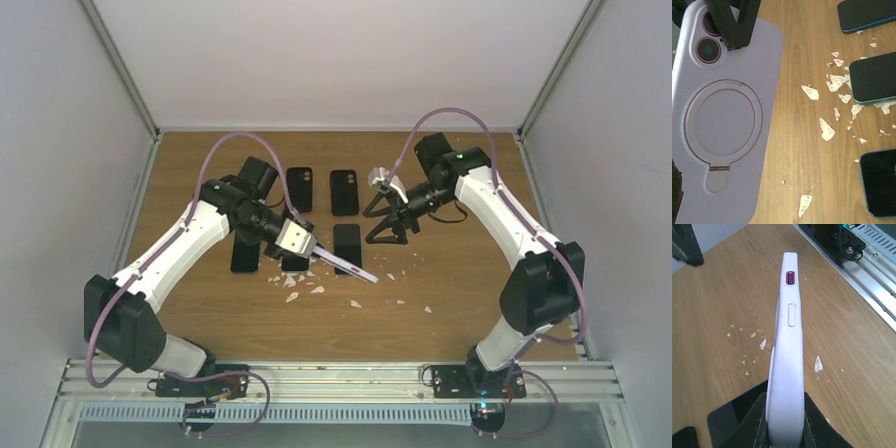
(1) Operator question: is the phone case at column 719, row 123 on the right of the gripper? Return a boolean.
Solution: False
(2) Determine the axial distance between the fingertips and the phone case at column 719, row 123. (in centimeters) Answer in a sentence.
Solution: The phone case at column 719, row 123 lies ahead of the gripper tips, along the gripper axis, by 6.0 cm.
